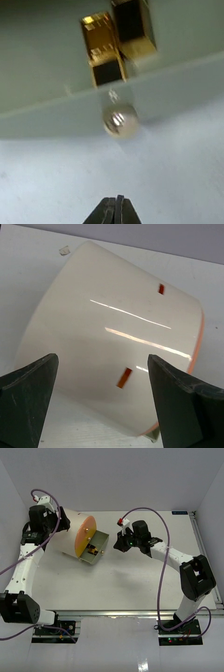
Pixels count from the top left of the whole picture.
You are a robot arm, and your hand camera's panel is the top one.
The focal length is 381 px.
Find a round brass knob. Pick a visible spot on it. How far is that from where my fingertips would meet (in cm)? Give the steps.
Where the fingertips would meet: pixel (115, 208), depth ≈ 14.9 cm
Round brass knob: pixel (122, 121), depth ≈ 24.1 cm
Forward = object depth − fingertip depth = 24.1 − 14.9 = 9.2 cm
Right of the fingertips ≈ 0.1 cm
Down from the fingertips ≈ -4.4 cm
Total distance = √(forward² + right² + down²) = √(9.2² + 0.1² + (-4.4)²) = 10.2 cm
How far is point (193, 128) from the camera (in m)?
0.28
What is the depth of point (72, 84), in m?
0.30
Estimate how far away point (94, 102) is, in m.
0.23
